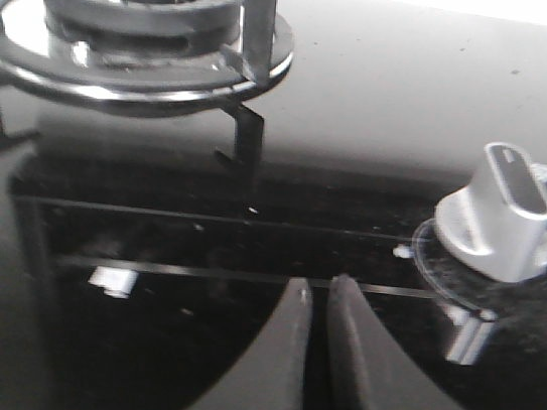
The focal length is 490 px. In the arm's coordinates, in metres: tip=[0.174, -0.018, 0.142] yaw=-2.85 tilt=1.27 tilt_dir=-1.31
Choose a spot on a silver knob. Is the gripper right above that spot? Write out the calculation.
Silver knob: pixel (499, 216)
Where the gripper would land: (301, 397)
Error right in the picture ≈ 0.060 m
Error up in the picture ≈ 0.050 m
Picture right, in the arm's axes = (cos(yaw), sin(yaw)) = (cos(-2.85), sin(-2.85)) = (-0.958, -0.287)
Picture up, in the arm's axes = (-sin(yaw), cos(yaw)) = (0.287, -0.958)
Move = error right × picture right + error up × picture up = 0.060 × (-0.958, -0.287) + 0.050 × (0.287, -0.958) = (-0.043, -0.065) m
Target = tip + move = (0.174, -0.018) + (-0.043, -0.065) = (0.131, -0.083) m
Length of the move = √((-0.043)² + (-0.065)²) = 0.078 m
Lined up (within 0.02 m)? 0.078 ≥ 0.02, so no
